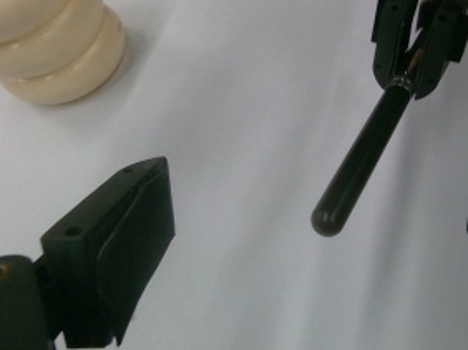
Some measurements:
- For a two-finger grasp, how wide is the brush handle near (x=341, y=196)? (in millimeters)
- 11 mm.
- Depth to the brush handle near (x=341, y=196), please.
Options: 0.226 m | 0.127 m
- 0.127 m
